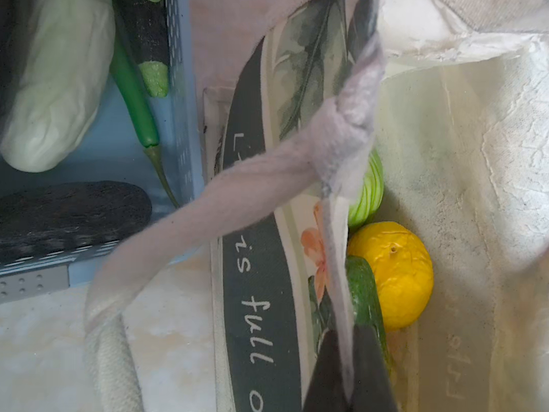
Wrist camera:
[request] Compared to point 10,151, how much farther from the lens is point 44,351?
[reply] 3.7 centimetres
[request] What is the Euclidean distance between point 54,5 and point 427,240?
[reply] 28.0 centimetres
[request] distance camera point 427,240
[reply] 24.3 centimetres
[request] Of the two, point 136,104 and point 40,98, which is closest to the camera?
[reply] point 40,98
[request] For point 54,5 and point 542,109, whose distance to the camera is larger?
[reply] point 54,5
